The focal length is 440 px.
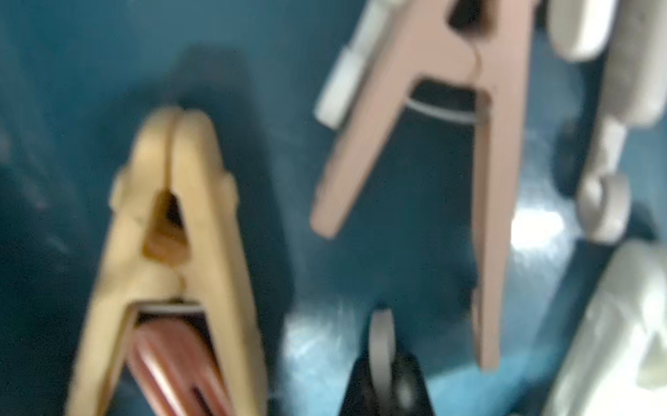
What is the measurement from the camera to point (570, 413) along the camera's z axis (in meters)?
0.090

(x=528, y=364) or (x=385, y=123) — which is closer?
(x=385, y=123)

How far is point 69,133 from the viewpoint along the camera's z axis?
0.078 m

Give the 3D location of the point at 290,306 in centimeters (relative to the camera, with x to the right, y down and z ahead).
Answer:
(-0.8, 1.7, 9.2)

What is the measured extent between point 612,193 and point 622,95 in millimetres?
17

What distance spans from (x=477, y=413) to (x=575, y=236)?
1.72 inches

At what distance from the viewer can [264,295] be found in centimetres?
9.1

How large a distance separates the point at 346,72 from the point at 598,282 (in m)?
0.064

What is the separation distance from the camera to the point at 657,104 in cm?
5.7

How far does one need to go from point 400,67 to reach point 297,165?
0.029m

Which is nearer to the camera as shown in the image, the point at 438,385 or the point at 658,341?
the point at 658,341

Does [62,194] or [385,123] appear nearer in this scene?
[385,123]

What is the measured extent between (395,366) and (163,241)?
0.048 m

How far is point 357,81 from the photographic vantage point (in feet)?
0.206

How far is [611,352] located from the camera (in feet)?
0.262

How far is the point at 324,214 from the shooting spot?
0.072 m

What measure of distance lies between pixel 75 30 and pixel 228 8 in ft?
0.082

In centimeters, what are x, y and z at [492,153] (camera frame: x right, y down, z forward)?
(2.3, -0.7, 6.2)

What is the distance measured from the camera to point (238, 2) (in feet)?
0.222

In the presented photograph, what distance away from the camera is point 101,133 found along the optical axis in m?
0.078

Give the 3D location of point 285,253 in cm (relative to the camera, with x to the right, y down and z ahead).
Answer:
(-0.8, 0.7, 8.7)
